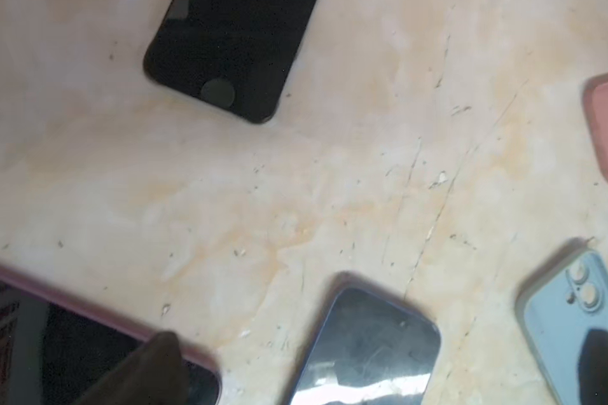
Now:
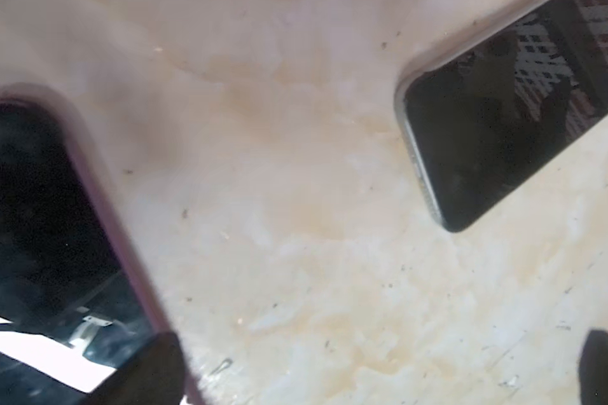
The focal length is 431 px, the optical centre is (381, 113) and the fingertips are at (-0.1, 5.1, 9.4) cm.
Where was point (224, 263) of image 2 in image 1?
[112, 253]
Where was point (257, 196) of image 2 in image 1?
[100, 203]
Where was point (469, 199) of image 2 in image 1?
[259, 93]
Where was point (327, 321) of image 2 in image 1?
[222, 239]
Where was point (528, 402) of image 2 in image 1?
[475, 182]
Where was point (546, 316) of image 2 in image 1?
[433, 115]
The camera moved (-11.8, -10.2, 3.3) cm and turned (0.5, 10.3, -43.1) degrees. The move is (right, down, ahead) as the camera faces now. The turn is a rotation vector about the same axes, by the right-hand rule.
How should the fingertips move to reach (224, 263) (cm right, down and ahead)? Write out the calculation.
Same point in image 1: (112, 253)
Lens distortion: small
With the camera's turn undone = (112, 253) rotated by (-0.5, -10.3, 43.1) degrees = (-35, -9)
Parallax in y = -9 - 263 = -272 px
Pixels from centre = -9 - 113 = -122 px
Depth = (focal length * move down - pixels from centre * move ahead) / parallax = (431 * (-10.2) - (-122) * 3.3) / (-272) = (-4396.2 - (-402.6)) / (-272) = -3993.6 / (-272) = 14.7 cm
Right of the camera: about -5.4 cm
Down from the camera: about 4.8 cm
From the fingertips = (right, down, depth) - fingertips = (-5.4, 4.8, 14.7) - (-0.1, 5.1, 9.4) = (-5.3, -0.3, 5.3) cm
Between the fingers? no
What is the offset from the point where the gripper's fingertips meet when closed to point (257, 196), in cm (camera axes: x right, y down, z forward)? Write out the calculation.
Same point in image 1: (100, 203)
Lens distortion: small
With the camera's turn undone = (100, 203) rotated by (-0.5, -10.3, 43.1) degrees = (-4, -60)
Parallax in x = -4 - 257 = -261 px
Pixels from centre = -4 - 381 = -385 px
Depth = (focal length * move right - pixels from centre * move ahead) / parallax = (431 * (-11.8) - (-385) * 3.3) / (-261) = (-5085.8 - (-1270.5)) / (-261) = -3815.3 / (-261) = 14.6 cm
Right of the camera: about -4.2 cm
Down from the camera: about 2.6 cm
From the fingertips = (right, down, depth) - fingertips = (-4.2, 2.6, 14.6) - (-0.1, 5.1, 9.4) = (-4.1, -2.5, 5.2) cm
Between the fingers? no
